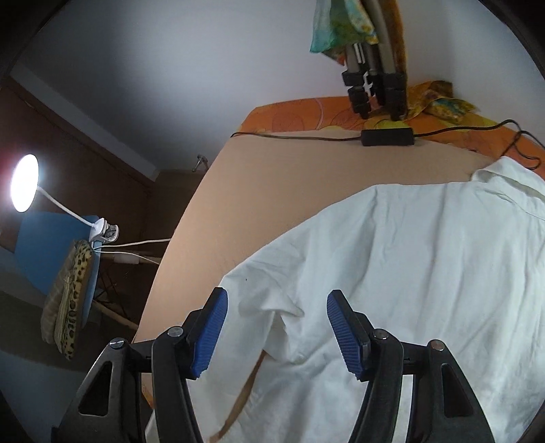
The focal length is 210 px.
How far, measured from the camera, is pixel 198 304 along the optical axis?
0.848 ft

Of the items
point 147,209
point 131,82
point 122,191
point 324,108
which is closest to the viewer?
point 324,108

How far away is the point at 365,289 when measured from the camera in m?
0.163

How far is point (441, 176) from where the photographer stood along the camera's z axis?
0.166 metres

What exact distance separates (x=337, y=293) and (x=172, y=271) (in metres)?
0.291

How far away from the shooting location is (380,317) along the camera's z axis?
149 mm

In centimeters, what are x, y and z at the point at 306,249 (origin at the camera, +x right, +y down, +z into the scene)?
(2.8, 1.2, 19.3)

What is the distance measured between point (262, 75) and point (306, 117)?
0.132 m

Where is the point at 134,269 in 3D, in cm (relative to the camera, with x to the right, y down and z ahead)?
(-63.4, 14.9, 78.9)

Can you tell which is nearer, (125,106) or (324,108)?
(324,108)

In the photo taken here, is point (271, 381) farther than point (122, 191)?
No

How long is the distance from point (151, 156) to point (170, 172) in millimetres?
181

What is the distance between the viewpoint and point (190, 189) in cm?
102.8

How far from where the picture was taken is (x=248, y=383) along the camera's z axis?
0.180 meters

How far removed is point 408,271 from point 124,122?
119.7cm

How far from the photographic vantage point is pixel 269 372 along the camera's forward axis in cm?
16.8

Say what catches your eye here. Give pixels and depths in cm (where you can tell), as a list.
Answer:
- clamp lamp (23, 181)
- black cable box (387, 136)
- folded tripod (374, 68): 16.8 cm
- blue chair (51, 252)

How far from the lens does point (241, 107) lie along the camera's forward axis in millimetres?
435
